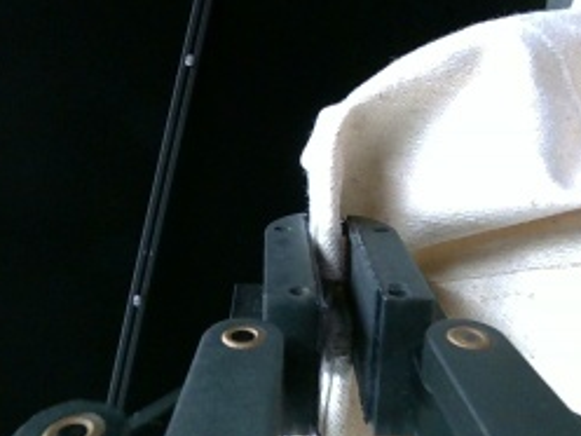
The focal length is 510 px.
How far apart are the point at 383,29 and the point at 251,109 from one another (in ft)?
1.313

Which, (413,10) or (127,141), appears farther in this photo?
(413,10)

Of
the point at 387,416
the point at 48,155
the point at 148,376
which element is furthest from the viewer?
the point at 148,376

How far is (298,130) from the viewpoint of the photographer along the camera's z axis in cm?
125.9

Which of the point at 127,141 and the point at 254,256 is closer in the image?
the point at 127,141

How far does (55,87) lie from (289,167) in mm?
555

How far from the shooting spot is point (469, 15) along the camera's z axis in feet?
4.479

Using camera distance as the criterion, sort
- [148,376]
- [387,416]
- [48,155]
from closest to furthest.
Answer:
[387,416], [48,155], [148,376]

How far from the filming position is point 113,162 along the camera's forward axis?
3.720 ft

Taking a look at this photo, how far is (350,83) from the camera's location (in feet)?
4.217

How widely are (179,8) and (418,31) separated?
60.9 centimetres

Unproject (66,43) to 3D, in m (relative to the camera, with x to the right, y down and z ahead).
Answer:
(-0.481, -0.375, 1.086)

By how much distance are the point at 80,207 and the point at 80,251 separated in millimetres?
101

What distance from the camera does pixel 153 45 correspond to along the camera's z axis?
112.9 centimetres

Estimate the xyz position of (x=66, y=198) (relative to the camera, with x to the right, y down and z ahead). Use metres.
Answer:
(-0.496, -0.044, 1.119)

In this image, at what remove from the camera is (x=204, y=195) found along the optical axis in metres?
1.207

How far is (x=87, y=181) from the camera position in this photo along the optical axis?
1.125 meters

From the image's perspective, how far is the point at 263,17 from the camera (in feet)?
3.962

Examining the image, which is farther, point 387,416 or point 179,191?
point 179,191

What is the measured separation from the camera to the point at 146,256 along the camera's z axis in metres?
1.160

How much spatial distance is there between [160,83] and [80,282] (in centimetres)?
48.5

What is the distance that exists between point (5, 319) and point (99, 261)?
9.44 inches

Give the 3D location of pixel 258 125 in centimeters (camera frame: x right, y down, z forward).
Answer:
(-7.7, -22.2, 122.8)
